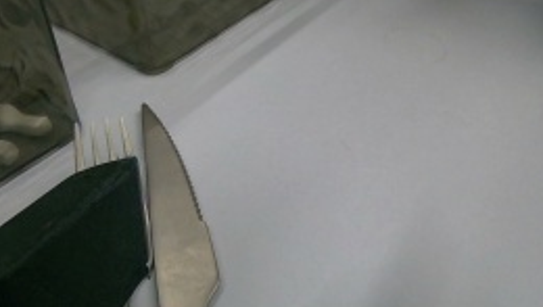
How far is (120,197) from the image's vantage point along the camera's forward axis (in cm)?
8.0

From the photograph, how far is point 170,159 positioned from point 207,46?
0.09 m

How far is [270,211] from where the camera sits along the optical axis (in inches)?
7.33

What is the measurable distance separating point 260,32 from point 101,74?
0.298 feet

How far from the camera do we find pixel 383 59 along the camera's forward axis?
26.0cm

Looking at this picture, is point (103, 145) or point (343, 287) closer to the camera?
point (343, 287)

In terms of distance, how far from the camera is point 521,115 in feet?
0.77

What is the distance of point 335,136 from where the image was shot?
0.22 meters

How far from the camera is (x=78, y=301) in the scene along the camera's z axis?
0.07 metres

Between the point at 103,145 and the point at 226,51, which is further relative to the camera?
the point at 226,51

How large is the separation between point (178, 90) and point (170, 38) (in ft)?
0.09

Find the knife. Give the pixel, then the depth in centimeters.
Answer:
[178, 247], 17.3 centimeters

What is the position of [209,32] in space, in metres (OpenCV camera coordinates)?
(-0.033, -0.067, 0.256)

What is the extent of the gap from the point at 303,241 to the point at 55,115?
11.3 centimetres

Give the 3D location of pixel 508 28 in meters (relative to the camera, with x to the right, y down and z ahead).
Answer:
(0.163, -0.087, 0.293)

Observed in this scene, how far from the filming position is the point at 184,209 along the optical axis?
184 millimetres

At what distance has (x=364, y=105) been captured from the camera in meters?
0.23

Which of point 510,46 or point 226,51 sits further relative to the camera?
point 510,46
